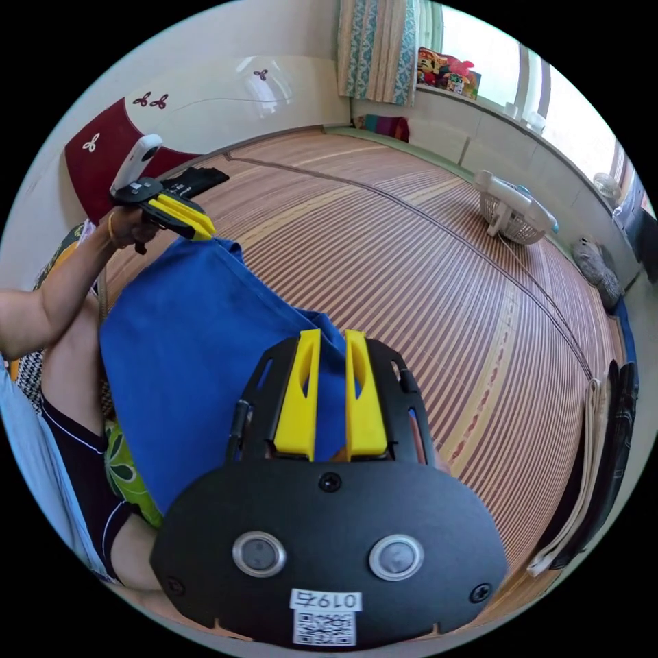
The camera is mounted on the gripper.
Query: Depth estimate for the point at (293, 325), please. Measure in cm.
Result: 29.5 cm.
Query: How far does the camera sit from the point at (471, 267), in cm?
Result: 38.9 cm.
Query: From the point at (341, 186), how far is the point at (276, 172), in cm?
Result: 36.7 cm.
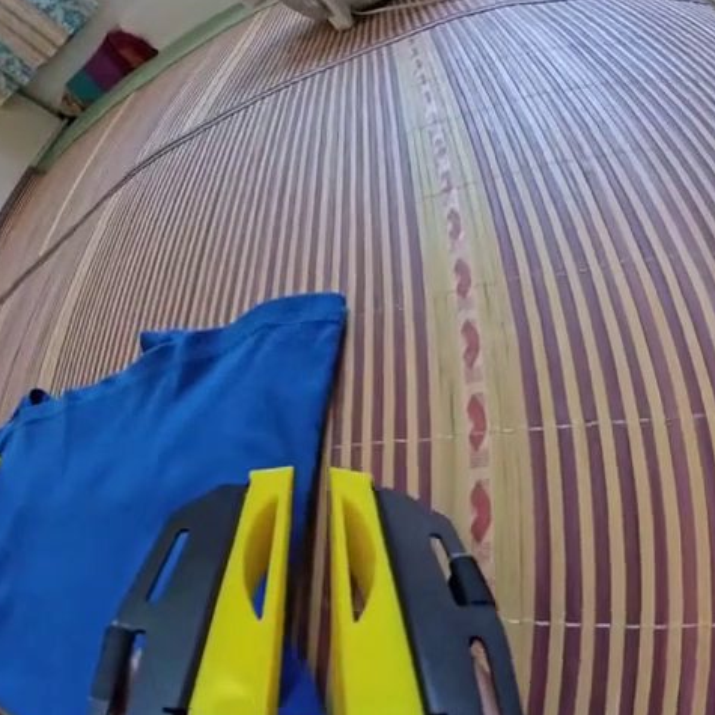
Query: Depth estimate for the point at (172, 410), please. Measure in cm.
Result: 34.2 cm.
Query: How far does the camera sit from the point at (337, 411), in cm?
Result: 28.6 cm.
Query: From the point at (337, 411), how far is the point at (66, 136), in cm?
Result: 229.0 cm.
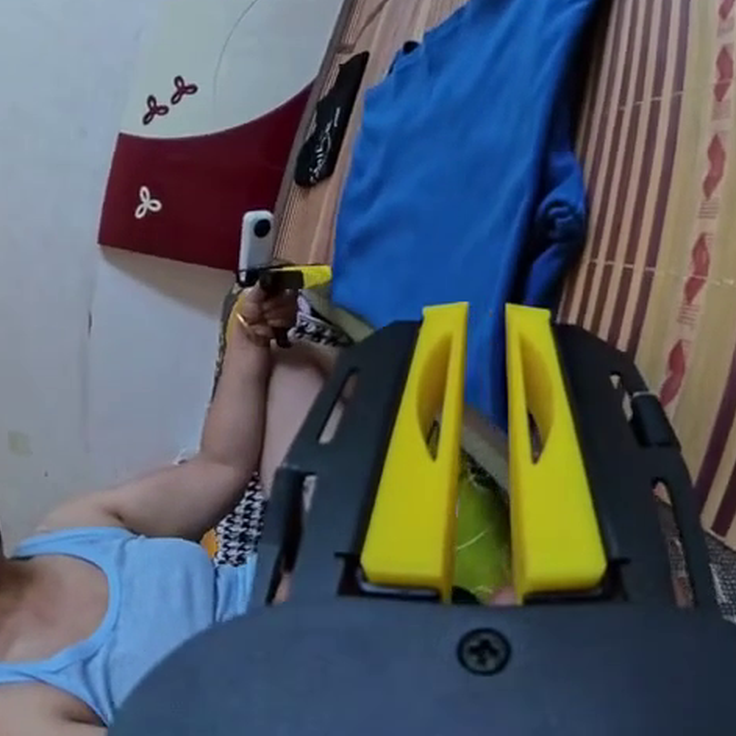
Query: Depth estimate for the point at (239, 174), please. Measure in cm.
Result: 168.1 cm.
Query: How far does the camera sit from the point at (300, 124), in cm?
Result: 164.5 cm.
Query: From the point at (144, 144), how far is the point at (508, 11), in cm?
Result: 177.1 cm.
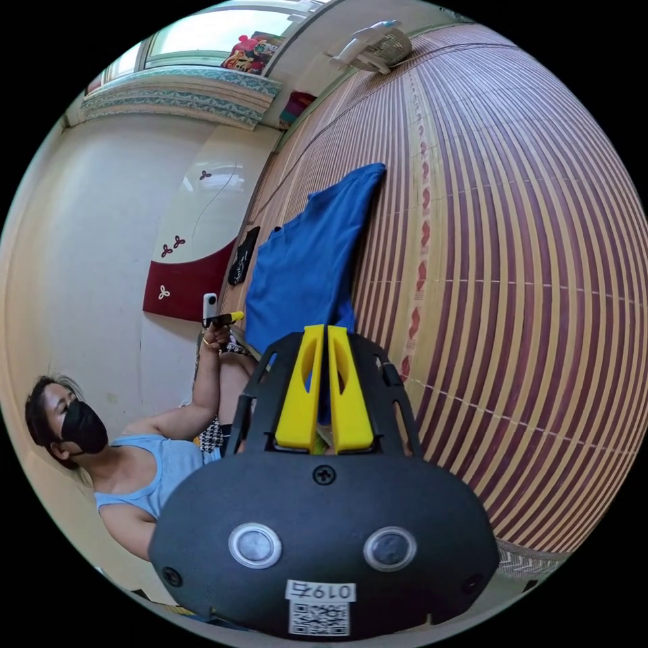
Query: Depth estimate for the point at (356, 177), please. Measure in cm.
Result: 26.9 cm.
Query: How far does the camera sit from the point at (165, 378), in cm?
Result: 145.8 cm.
Query: From the point at (356, 177), how far is the point at (352, 172), in cm?
Result: 1.7 cm.
